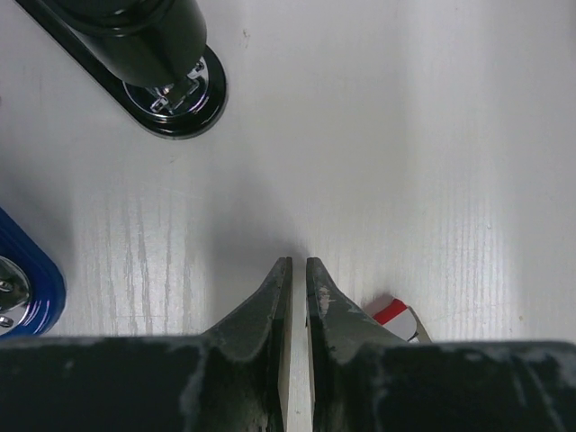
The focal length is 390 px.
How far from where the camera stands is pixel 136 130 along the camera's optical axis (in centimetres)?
14.3

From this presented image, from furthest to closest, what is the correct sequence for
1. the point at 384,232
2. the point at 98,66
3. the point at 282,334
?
the point at 384,232 > the point at 98,66 > the point at 282,334

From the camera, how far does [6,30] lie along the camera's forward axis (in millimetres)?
136

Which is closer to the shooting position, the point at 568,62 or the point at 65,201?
the point at 65,201

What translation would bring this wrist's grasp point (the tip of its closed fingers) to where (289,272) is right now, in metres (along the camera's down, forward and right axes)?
(-0.001, -0.023, -0.004)

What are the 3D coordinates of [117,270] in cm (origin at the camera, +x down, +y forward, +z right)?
(2.0, 14.4, -6.2)

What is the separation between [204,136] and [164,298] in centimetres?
6.2

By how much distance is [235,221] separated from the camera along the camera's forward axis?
0.149m

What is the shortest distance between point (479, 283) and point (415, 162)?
60 millimetres

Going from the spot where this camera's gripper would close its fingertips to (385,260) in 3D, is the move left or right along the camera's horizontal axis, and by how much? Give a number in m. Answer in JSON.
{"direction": "right", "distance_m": 0.035}

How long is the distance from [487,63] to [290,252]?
0.375 ft

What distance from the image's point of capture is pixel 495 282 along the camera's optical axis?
165 millimetres

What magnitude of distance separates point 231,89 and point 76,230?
7.6 cm

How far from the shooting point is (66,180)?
0.141m

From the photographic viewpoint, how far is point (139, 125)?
0.142 meters

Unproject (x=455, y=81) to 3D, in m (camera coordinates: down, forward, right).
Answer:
(-0.056, 0.158, 0.070)

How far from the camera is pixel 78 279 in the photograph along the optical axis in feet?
0.469

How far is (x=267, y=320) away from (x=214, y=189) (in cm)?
7.4

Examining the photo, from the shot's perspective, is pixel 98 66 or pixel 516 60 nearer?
pixel 98 66

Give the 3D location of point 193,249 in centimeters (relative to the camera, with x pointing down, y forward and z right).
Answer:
(1.3, 14.8, -3.6)

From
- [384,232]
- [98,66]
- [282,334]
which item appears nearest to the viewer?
[282,334]

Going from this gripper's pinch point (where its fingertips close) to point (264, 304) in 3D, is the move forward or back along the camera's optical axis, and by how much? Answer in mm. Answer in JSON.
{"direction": "back", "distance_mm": 53}

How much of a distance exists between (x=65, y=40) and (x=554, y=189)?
0.202 meters

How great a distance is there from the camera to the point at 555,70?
16.3 centimetres

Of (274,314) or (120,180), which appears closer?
(274,314)

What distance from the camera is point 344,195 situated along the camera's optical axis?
154mm

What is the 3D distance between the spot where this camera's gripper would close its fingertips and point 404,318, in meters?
0.046
